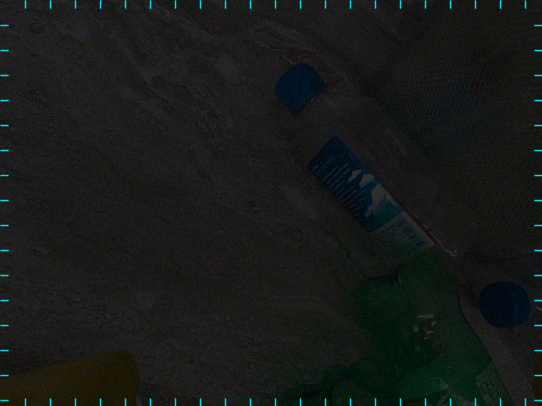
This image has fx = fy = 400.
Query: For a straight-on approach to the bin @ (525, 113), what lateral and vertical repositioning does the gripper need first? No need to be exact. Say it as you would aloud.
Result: Right ten centimetres; up three centimetres.
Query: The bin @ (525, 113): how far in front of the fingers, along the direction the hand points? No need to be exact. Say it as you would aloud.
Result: Fifteen centimetres.
